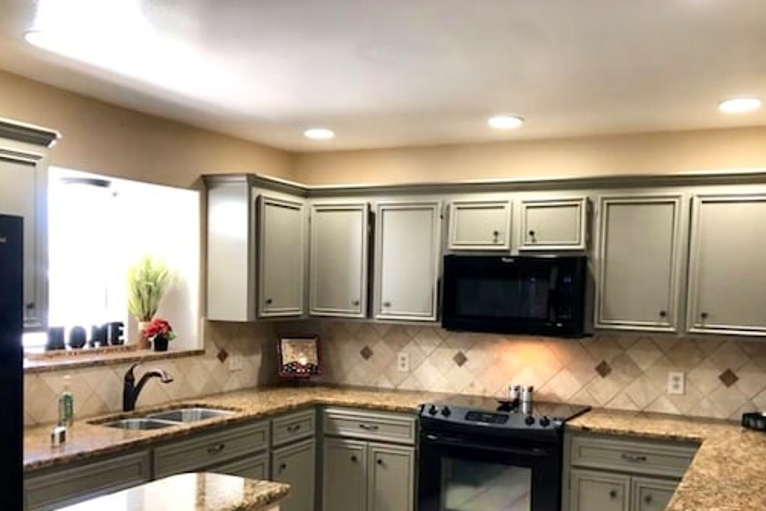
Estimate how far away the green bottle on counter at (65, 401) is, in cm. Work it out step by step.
Opposite edges: (67, 374), (65, 427)
Actual size ≈ 23.8 cm
Apparent size = sqrt((67 - 65)^2 + (427 - 374)^2) = 53 px
Focal length ≈ 760 px
Distance = focal length * actual size / apparent size = 760 * 23.8 / 53 = 341.3 cm
